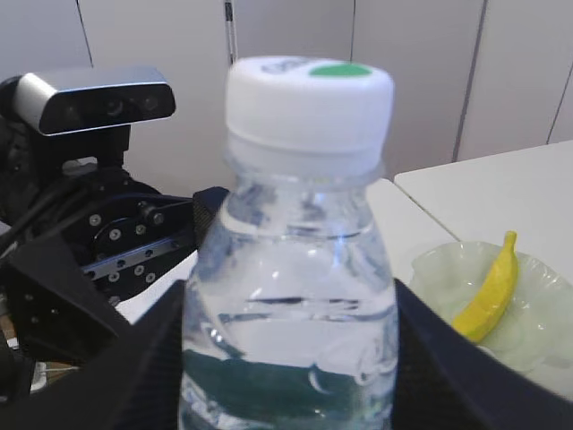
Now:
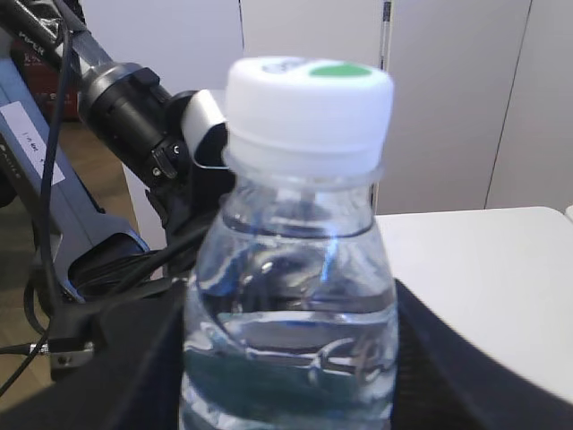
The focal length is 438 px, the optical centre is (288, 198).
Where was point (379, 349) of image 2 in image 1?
moved
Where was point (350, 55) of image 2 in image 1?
[200, 53]
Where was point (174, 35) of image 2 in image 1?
[4, 39]
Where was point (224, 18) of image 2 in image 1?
[60, 19]
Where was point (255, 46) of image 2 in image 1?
[99, 46]
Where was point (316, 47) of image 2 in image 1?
[164, 46]
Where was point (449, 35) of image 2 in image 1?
[290, 32]
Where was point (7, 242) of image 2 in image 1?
out of view
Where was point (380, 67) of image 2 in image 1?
[231, 64]
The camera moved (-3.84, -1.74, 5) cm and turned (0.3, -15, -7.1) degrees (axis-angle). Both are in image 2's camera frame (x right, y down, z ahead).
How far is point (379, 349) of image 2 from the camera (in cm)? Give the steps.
Same point in image 1: it moved, so can't triangulate
Depth ≈ 9.8 cm
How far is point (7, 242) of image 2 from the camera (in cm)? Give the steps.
Same point in image 1: out of view, so can't triangulate
Depth ≈ 205.2 cm
